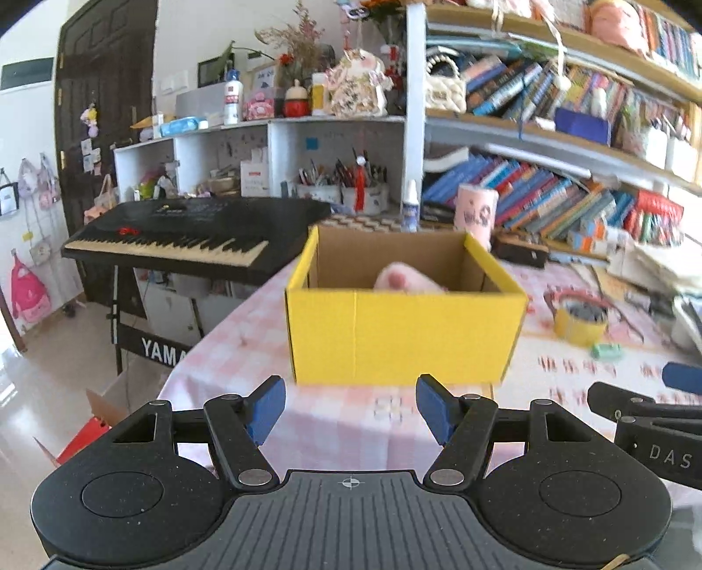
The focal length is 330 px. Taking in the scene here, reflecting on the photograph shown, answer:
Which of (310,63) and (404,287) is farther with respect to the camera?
(310,63)

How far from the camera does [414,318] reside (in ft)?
0.965

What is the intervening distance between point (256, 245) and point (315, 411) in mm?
461

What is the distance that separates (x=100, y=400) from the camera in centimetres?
76.3

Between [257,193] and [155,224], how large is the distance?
32.7 centimetres

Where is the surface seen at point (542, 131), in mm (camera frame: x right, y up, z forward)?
(437, 394, 588)

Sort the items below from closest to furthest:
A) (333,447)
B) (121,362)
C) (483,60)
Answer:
1. (333,447)
2. (483,60)
3. (121,362)

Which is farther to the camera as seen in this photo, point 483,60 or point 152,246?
point 152,246

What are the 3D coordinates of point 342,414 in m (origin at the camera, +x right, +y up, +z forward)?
(-0.010, -0.109, 0.307)

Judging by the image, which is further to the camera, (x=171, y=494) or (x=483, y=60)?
(x=483, y=60)

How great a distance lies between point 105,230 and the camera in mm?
821

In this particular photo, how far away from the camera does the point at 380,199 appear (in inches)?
36.48

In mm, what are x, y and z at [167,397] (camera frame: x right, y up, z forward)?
(-238, -122, 360)

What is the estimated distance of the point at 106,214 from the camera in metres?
0.936

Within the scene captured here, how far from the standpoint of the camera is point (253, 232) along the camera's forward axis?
0.717 meters

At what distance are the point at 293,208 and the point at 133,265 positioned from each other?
1.445 ft

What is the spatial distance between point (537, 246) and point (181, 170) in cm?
109.9

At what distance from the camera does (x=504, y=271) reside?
33.3cm

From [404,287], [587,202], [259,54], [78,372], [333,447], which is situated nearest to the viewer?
[333,447]

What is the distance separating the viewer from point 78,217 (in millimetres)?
1548

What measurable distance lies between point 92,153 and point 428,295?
202.7 centimetres

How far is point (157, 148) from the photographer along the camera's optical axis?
1.119 meters

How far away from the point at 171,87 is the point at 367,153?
93.5cm
